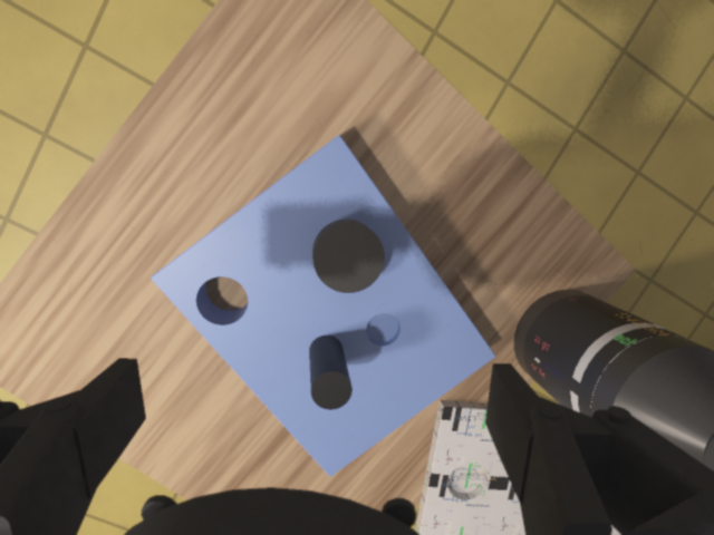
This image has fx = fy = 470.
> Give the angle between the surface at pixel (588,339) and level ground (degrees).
90 deg
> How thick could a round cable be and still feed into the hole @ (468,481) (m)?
0.03m
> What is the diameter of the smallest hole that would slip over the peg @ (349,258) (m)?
0.04m
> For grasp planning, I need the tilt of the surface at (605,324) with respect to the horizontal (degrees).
90 deg
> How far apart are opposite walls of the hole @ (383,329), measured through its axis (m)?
0.02m
